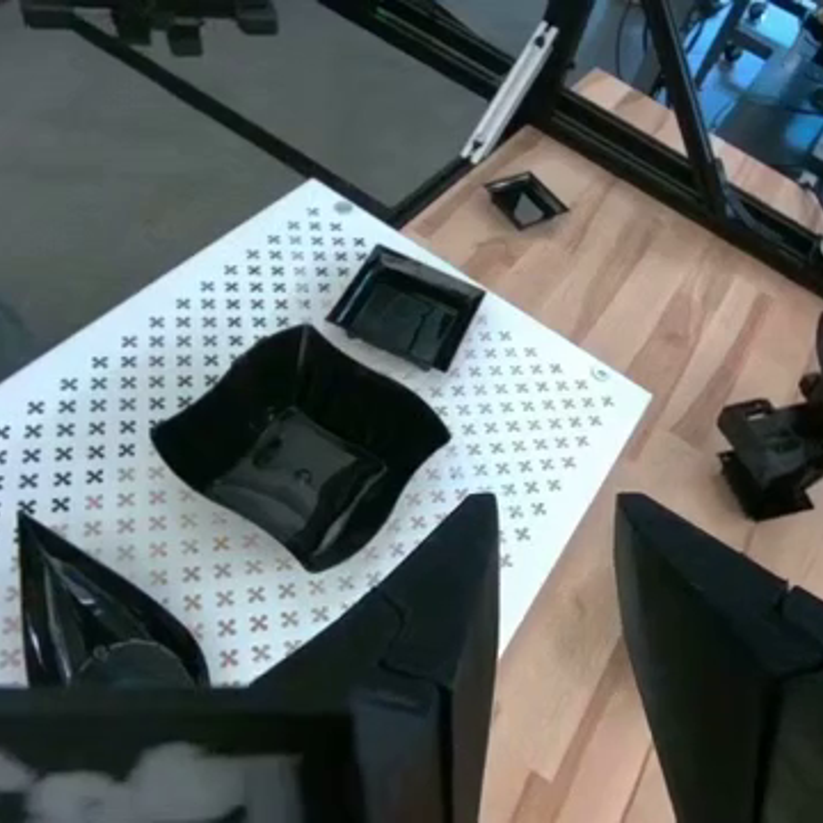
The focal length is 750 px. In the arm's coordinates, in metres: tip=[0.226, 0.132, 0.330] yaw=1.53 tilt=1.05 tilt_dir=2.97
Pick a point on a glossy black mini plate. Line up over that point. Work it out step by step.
Glossy black mini plate: pixel (405, 309)
Spot straight below the gripper: (411, 797)
Gap right in the image ≈ -0.022 m
Gap up in the image ≈ 0.218 m
Image right, in the arm's axes = (cos(yaw), sin(yaw)) = (cos(1.53), sin(1.53)) = (0.041, 0.999)
Image up, in the arm's axes = (-sin(yaw), cos(yaw)) = (-0.999, 0.041)
Move = gap right × image right + gap up × image up = -0.022 × (0.041, 0.999) + 0.218 × (-0.999, 0.041) = (-0.219, -0.013) m
New position = tip + move = (0.226, 0.132) + (-0.219, -0.013) = (0.007, 0.119) m
Length of the move = √((-0.219)² + (-0.013)²) = 0.219 m
Lined up to begin with (within 0.02 m)? 0.219 ≥ 0.02, so no
